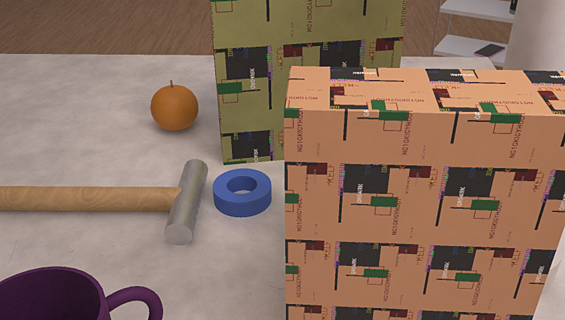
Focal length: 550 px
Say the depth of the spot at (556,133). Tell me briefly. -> It's roughly 29.6 cm from the lens.
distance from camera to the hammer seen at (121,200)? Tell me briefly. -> Roughly 55.0 cm from the viewpoint.
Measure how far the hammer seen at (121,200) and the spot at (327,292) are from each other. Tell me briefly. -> Close to 26.5 cm.
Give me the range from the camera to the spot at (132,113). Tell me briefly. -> The spot at (132,113) sits about 74.6 cm away.
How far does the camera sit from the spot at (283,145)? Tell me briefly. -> About 63.3 cm from the camera.
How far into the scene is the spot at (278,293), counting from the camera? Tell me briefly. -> Around 47.0 cm.
